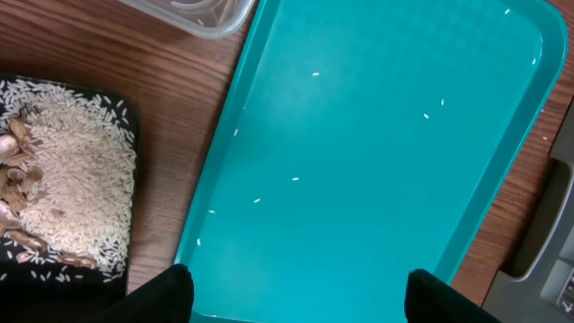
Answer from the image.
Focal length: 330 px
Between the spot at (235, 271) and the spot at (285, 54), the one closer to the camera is the spot at (285, 54).
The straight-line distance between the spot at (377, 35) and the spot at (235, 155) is 16.2 centimeters.
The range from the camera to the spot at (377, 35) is 28.3 centimeters.
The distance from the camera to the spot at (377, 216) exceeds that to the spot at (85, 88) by 8.4 centimeters.
